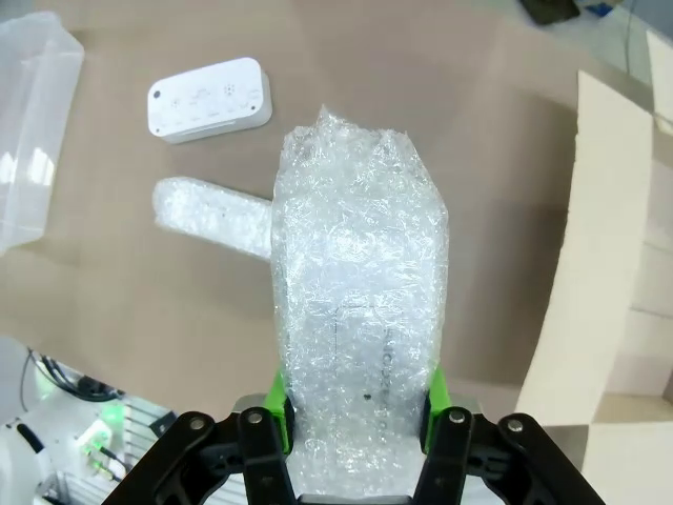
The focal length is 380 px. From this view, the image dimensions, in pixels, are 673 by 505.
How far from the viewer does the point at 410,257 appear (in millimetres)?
103

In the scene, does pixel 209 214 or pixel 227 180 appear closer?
pixel 209 214

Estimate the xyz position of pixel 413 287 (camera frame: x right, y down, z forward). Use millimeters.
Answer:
(22, 7, 105)

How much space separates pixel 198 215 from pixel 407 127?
0.802 feet

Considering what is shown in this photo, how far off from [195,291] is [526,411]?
1.248 feet

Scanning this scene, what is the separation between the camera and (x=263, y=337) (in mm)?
434

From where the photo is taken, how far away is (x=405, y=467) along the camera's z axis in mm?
123

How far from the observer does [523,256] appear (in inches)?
16.29

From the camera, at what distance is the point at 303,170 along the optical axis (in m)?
0.10

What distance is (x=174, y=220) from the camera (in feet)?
1.14

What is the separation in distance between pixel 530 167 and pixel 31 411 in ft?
2.83

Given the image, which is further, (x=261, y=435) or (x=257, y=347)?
(x=257, y=347)

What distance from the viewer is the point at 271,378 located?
1.438 ft

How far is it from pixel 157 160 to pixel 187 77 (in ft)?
0.37

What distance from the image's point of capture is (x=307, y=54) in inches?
15.81

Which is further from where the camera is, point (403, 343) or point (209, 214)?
point (209, 214)

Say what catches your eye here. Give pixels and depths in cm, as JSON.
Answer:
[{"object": "bubble-wrapped clock", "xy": [361, 285], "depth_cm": 10.5}]

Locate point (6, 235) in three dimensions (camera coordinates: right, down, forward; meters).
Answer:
(-0.403, -0.033, 0.339)
